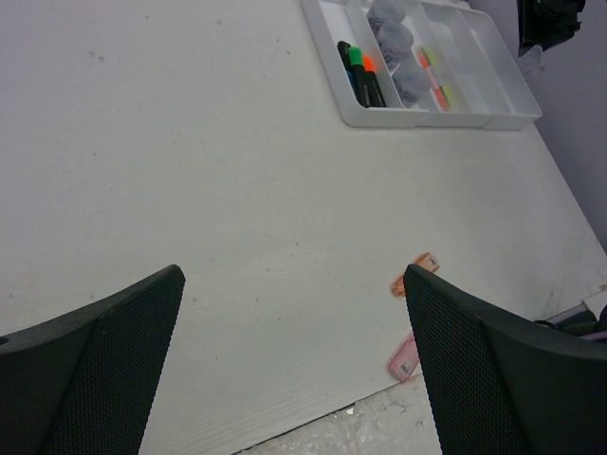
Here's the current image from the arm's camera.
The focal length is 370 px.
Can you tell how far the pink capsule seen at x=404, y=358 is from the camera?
around 0.430 metres
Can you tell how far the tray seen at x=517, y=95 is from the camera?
around 0.747 metres
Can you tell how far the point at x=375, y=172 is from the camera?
around 0.535 metres
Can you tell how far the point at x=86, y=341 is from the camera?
around 0.089 metres
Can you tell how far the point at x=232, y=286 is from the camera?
around 0.393 metres
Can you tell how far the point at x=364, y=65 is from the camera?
around 0.594 metres
